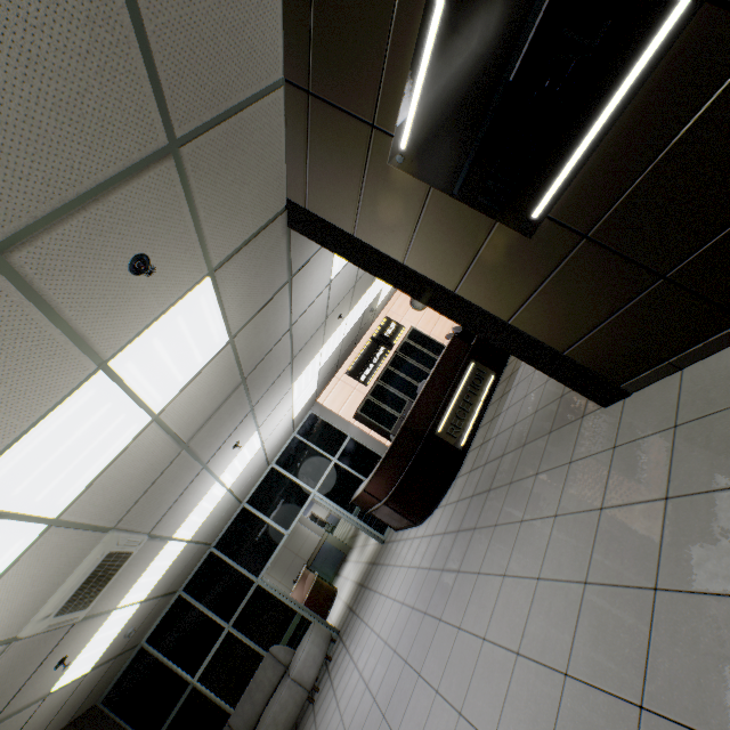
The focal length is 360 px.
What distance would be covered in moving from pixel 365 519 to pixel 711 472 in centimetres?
780

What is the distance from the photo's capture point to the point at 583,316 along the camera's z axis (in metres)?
2.62

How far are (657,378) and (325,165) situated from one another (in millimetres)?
2924

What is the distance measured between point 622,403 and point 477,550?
2087 mm

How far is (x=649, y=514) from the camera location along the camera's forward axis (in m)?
2.09

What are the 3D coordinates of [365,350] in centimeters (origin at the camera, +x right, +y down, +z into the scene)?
(2, -42, 1086)

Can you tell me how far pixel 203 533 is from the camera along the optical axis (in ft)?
22.4

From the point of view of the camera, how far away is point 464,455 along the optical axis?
6211 mm

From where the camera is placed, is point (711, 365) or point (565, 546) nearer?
point (711, 365)

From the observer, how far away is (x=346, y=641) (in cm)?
673

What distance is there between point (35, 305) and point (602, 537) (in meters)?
3.45

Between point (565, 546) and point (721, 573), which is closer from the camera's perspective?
point (721, 573)

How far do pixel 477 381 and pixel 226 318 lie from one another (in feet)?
16.4

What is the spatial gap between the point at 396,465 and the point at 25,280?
5.38 metres

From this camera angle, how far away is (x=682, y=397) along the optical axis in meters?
2.36

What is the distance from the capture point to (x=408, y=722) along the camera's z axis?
3.21 metres

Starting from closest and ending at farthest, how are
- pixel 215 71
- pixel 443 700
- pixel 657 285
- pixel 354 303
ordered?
pixel 215 71 < pixel 657 285 < pixel 443 700 < pixel 354 303

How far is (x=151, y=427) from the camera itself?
10.7ft

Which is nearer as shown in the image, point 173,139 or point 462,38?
point 462,38

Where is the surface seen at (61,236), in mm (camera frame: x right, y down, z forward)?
(-1414, -597, 1697)

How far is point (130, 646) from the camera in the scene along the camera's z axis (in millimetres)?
6559

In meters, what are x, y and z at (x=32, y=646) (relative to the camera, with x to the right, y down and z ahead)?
(-3.17, 2.68, 3.48)

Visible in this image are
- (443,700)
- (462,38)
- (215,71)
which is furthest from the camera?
(443,700)
